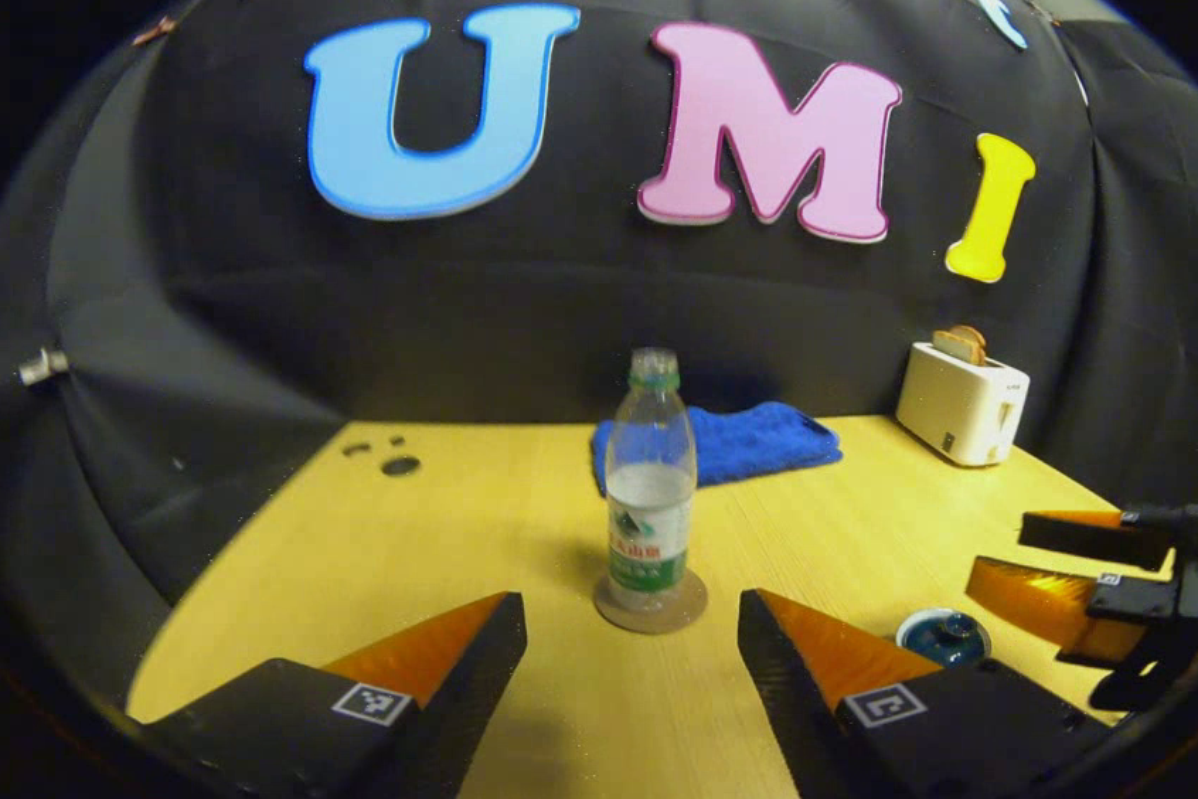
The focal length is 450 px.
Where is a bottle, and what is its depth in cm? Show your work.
Location: (650, 458)
Opposite edges: (605, 480), (696, 480)
Span in the image = 696 − 605 = 91 px
Real span ≈ 6.1 cm
Depth = focal length × real span / span in the image = 450 × 6.1 / 91 = 30.2 cm
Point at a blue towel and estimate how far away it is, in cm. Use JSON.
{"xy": [763, 439], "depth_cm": 64.1}
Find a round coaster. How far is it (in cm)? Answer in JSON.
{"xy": [681, 607], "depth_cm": 35.9}
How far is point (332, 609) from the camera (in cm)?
30.6
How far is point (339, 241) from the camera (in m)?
0.461
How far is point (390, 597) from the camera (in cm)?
34.1
